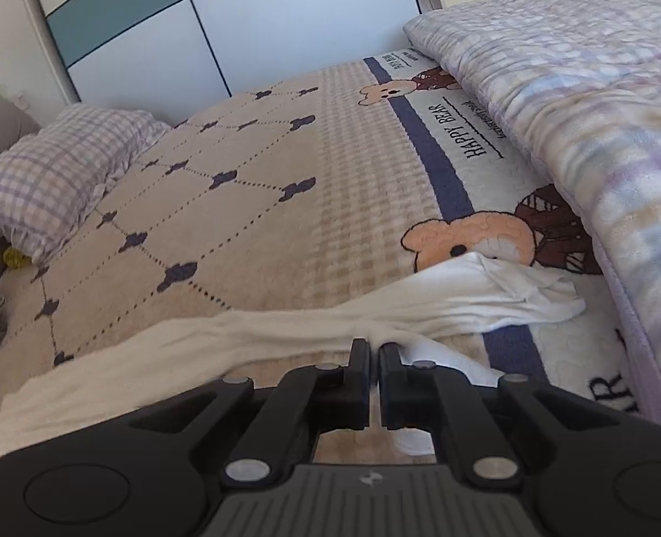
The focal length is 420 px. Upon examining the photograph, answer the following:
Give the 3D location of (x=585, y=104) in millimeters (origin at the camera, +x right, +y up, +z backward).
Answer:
(215, 139, -290)

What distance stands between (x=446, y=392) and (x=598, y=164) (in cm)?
23.3

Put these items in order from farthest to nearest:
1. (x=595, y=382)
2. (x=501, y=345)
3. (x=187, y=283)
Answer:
(x=187, y=283), (x=501, y=345), (x=595, y=382)

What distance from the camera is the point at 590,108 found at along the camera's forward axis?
0.912ft

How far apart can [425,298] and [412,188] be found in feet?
0.63

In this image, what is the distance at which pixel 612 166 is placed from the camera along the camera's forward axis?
217mm

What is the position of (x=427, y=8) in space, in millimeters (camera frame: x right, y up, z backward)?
(393, 1100, -1501)

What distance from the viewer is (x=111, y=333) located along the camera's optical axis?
1.560 ft

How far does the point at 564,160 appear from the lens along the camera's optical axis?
269mm

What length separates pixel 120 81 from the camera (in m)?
1.65

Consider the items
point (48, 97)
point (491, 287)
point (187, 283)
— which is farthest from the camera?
point (48, 97)

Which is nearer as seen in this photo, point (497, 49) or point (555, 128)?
point (555, 128)

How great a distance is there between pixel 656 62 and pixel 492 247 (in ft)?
1.22

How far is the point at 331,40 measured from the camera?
156.6cm

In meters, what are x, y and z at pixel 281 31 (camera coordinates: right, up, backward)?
(-0.225, 0.977, -1.541)

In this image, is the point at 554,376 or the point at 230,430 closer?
the point at 230,430

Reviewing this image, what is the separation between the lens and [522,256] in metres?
0.33

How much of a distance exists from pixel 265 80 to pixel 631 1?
1446 mm

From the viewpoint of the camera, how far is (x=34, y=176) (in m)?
0.83

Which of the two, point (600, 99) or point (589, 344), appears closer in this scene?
point (589, 344)

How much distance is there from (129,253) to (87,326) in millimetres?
178

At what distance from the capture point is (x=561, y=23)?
2.147 feet

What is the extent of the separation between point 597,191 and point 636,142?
54mm
